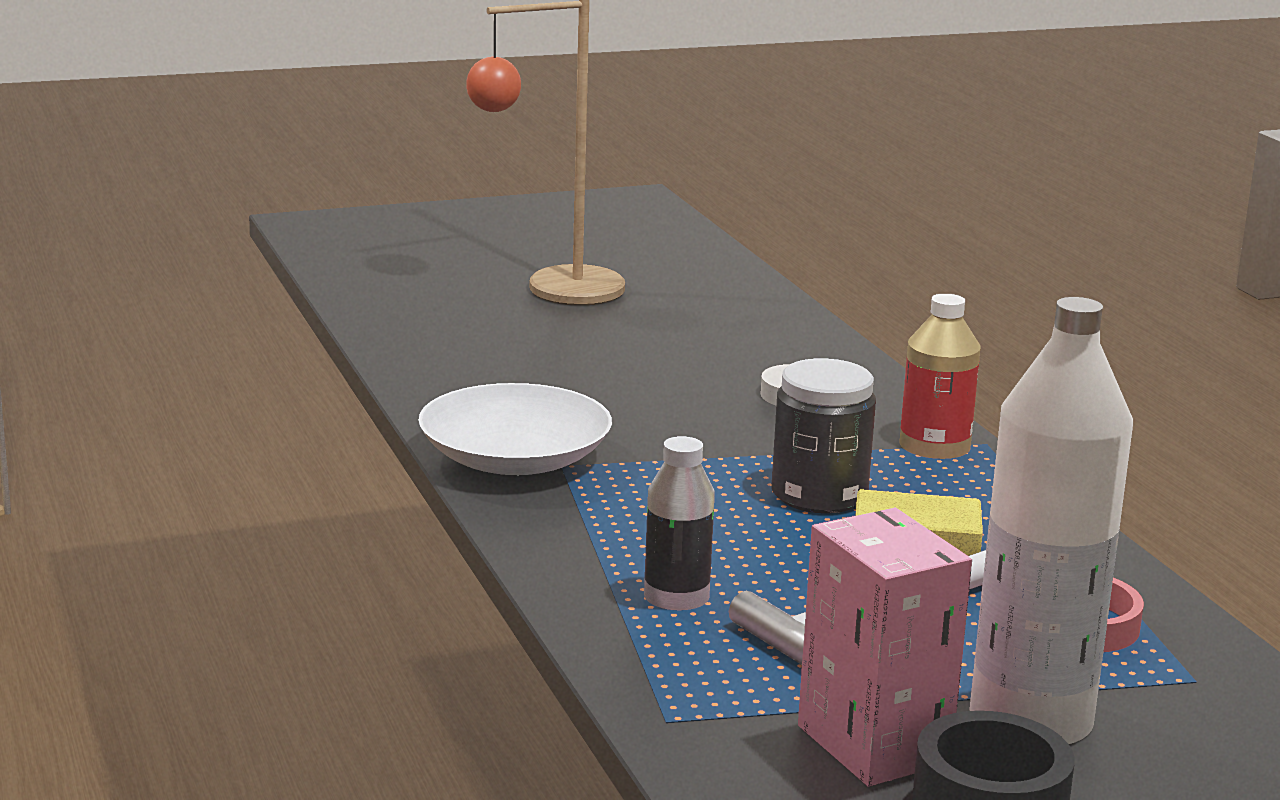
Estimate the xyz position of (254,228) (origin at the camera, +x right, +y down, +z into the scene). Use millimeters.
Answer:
(-460, -205, 2540)

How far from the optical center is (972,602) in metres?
1.681

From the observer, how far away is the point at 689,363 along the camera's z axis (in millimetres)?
2150

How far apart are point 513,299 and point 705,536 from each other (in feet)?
2.399

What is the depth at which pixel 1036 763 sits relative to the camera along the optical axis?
1412 millimetres

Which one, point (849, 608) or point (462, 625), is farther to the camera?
point (462, 625)

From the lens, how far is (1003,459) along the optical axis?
4.704 ft

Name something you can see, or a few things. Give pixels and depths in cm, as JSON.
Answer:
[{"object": "bottle", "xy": [1054, 531], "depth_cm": 142.1}]

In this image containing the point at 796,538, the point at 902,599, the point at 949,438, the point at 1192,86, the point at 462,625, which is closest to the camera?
the point at 902,599

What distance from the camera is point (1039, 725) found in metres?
1.417

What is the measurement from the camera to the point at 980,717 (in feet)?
4.671

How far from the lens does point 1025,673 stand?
4.802 ft

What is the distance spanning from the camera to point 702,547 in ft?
5.379

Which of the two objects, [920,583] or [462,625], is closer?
[920,583]

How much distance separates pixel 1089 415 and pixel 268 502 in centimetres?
218.1

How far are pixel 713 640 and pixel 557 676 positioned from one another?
0.411 feet

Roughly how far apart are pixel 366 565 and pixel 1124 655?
5.782 feet

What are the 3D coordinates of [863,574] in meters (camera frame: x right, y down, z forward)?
(0.146, 0.114, 1.390)
